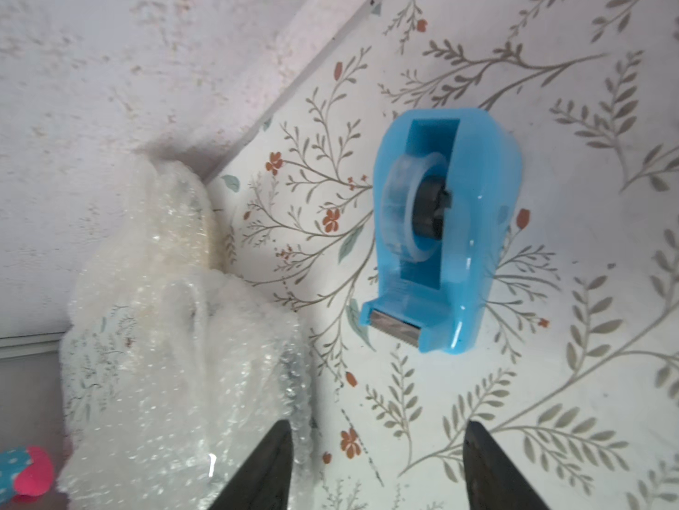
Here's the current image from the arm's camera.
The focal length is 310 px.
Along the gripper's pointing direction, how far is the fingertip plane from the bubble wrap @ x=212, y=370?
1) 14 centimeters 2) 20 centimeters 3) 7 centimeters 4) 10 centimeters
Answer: 3
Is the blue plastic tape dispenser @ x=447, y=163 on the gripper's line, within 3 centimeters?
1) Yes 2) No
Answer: 2
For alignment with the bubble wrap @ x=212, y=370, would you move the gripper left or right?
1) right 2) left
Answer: 2
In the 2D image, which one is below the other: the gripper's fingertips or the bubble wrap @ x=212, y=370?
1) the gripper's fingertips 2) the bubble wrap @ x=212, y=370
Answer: 1
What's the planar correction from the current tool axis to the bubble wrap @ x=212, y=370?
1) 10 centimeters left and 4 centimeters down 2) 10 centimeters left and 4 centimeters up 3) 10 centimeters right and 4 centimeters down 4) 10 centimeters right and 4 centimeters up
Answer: 1
